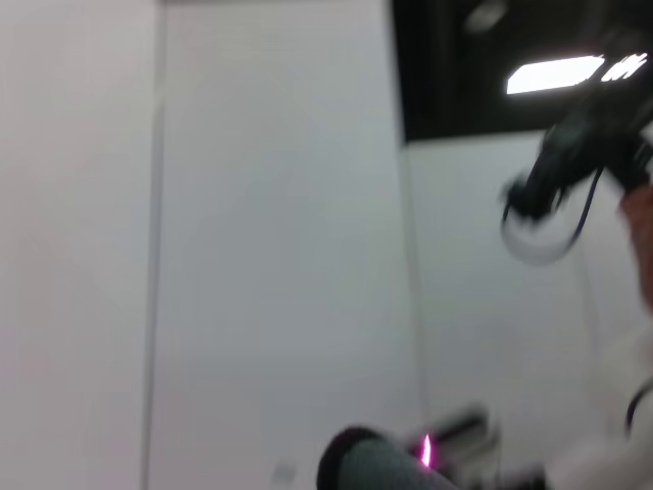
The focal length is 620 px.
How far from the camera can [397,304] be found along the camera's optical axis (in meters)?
0.88

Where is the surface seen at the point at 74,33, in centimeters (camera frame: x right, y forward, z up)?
(-32.3, 82.9, 28.4)

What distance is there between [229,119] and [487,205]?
0.43 meters

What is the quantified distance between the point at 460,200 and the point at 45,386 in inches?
25.83

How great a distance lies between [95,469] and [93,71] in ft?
1.69

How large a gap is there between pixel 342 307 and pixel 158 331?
0.849 ft

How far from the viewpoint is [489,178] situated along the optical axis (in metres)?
1.02

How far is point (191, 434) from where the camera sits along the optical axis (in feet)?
2.74

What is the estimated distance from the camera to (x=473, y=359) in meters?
0.90

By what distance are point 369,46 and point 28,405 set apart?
0.73 m

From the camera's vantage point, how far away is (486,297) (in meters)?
0.94

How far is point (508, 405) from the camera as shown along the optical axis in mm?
884

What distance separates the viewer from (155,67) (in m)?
1.02

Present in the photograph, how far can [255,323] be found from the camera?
874 mm

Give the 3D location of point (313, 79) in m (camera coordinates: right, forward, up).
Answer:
(-0.010, 1.002, 0.271)

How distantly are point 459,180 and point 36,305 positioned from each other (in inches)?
25.79

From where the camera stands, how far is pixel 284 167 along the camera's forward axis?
37.26 inches

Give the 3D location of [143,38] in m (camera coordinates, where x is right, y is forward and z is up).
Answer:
(-0.289, 1.027, 0.343)
